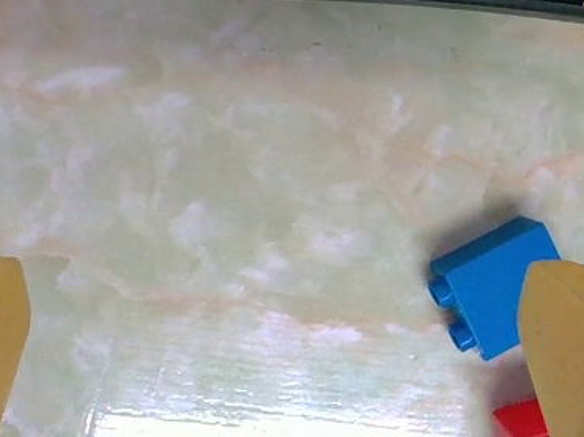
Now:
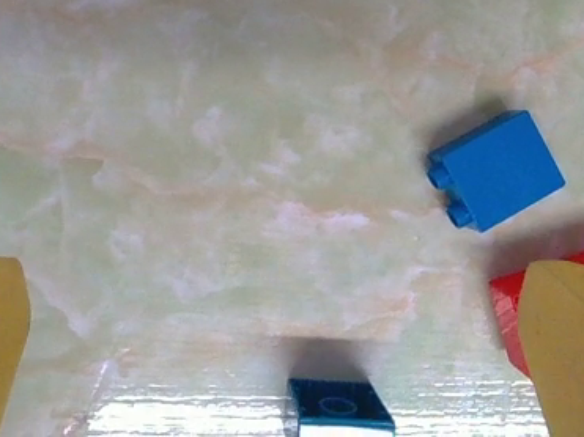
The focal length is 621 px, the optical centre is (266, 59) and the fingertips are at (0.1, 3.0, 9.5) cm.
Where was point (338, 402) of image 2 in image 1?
out of view
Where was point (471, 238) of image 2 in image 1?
[474, 360]
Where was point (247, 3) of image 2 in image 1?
[236, 88]
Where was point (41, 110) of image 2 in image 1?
[4, 201]
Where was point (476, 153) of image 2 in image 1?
[483, 270]
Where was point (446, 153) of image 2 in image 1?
[450, 268]
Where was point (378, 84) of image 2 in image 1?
[378, 182]
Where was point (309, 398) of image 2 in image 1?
out of view
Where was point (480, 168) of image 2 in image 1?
[487, 288]
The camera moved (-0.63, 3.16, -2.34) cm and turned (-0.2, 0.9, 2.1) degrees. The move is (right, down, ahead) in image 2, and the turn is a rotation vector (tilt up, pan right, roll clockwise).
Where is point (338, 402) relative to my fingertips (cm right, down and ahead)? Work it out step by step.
Match in image 1: out of view, so can't triangulate
Estimated depth ≈ 21.5 cm
Right of the camera = (x - centre x) * depth / focal length = (338 - 266) * 21.5 / 621 = 2.5 cm
Down from the camera = (y - centre y) * depth / focal length = (402 - 59) * 21.5 / 621 = 11.9 cm
From the fingertips = (right, down, depth) - fingertips = (2.5, 11.9, 21.5) - (0.1, 3.0, 9.5) = (2.4, 8.9, 12.0) cm
Between the fingers? no
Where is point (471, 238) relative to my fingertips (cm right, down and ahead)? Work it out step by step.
Match in image 1: (474, 360)
Lens distortion: small
Corrected for the turn = (474, 360) rotated by (0.2, -0.9, -2.1) degrees = (474, 348)
Parallax in y = 348 - 238 = 110 px
Pixels from centre = 348 - 59 = 289 px
Depth = (focal length * move down - pixels from centre * move ahead) / parallax = (621 * 3.16 - 289 * (-2.34)) / 110 = (1962.36 - (-676.26)) / 110 = 2638.62 / 110 = 24.0 cm
Right of the camera = (x - centre x) * depth / focal length = (471 - 266) * 24.0 / 621 = 7.9 cm
Down from the camera = (y - centre y) * depth / focal length = (238 - 59) * 24.0 / 621 = 6.9 cm
From the fingertips = (right, down, depth) - fingertips = (7.9, 6.9, 24.0) - (0.1, 3.0, 9.5) = (7.8, 3.9, 14.5) cm
Between the fingers? no
